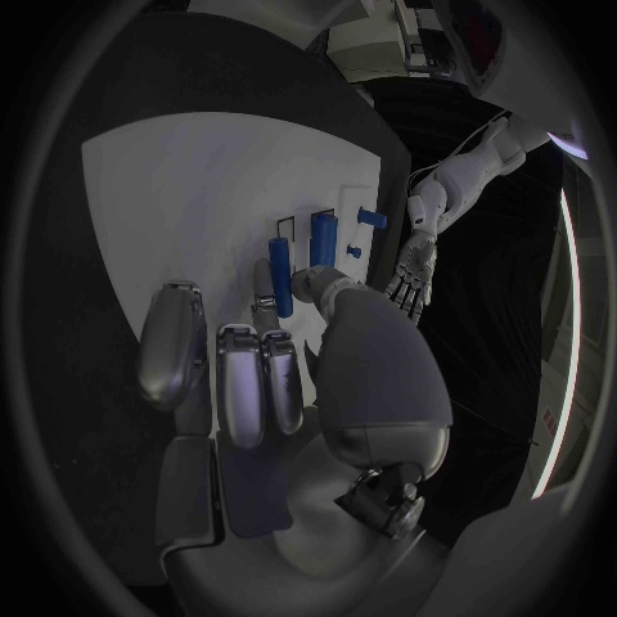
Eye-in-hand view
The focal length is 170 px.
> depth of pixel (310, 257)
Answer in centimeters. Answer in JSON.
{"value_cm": 17.1}
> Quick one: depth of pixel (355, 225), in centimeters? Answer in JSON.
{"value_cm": 25.1}
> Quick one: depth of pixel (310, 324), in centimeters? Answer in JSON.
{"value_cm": 23.2}
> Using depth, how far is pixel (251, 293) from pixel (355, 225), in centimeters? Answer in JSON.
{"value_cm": 18.7}
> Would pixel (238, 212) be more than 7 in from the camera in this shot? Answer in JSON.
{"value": false}
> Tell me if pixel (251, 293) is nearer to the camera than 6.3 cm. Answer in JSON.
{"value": false}
